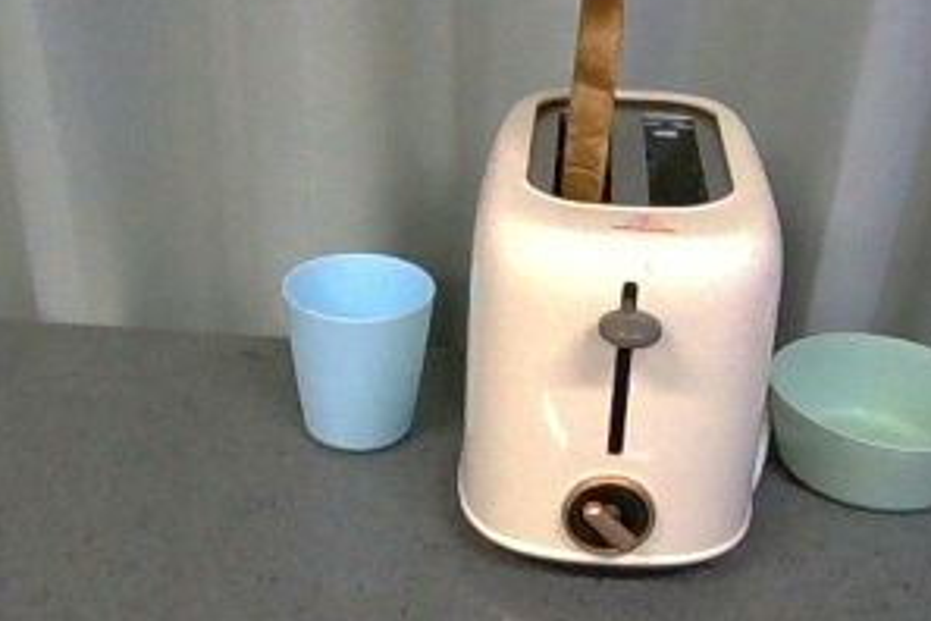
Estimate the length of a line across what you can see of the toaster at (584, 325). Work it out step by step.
Real span: about 12.6 cm
Endpoints: (470, 315), (773, 342)
Apparent span = sqrt((773 - 470)^2 + (342 - 315)^2) = 304 px
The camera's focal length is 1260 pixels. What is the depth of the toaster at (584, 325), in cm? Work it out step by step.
Distance = focal length * real span / apparent span = 1260 * 12.6 / 304 = 52.2 cm
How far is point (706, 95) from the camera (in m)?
0.693
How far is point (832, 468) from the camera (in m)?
0.627
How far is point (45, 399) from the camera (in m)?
0.704
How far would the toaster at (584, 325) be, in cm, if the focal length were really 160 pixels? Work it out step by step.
Distance = focal length * real span / apparent span = 160 * 12.6 / 304 = 6.6 cm
